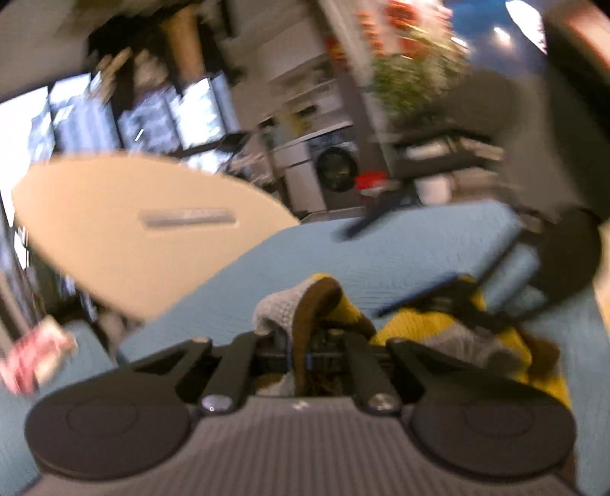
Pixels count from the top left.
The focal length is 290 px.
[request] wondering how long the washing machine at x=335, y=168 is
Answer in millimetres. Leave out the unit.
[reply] 807
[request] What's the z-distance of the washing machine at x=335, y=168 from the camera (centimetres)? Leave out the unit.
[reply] 278.2
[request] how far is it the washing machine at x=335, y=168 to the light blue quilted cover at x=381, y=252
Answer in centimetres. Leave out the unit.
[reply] 236.4
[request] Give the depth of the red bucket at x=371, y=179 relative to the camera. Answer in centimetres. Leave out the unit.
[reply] 239.1
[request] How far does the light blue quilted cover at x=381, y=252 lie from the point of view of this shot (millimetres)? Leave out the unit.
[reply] 599
